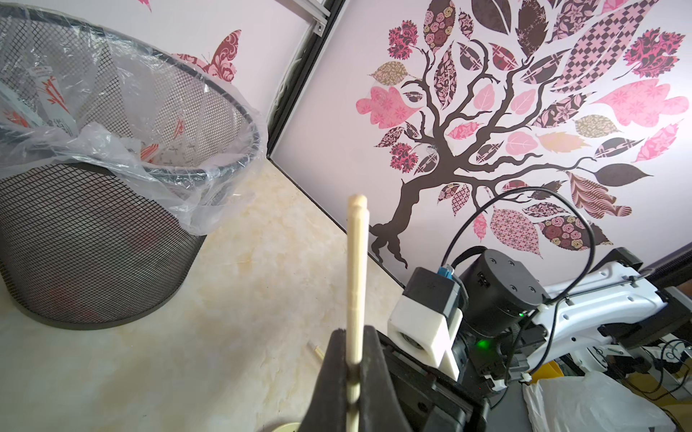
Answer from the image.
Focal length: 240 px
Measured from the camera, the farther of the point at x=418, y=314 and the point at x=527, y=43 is the point at x=527, y=43.
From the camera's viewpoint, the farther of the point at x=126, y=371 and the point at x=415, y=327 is the point at x=126, y=371.
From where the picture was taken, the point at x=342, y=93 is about 0.744 meters away.
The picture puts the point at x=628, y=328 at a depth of 0.334 meters.
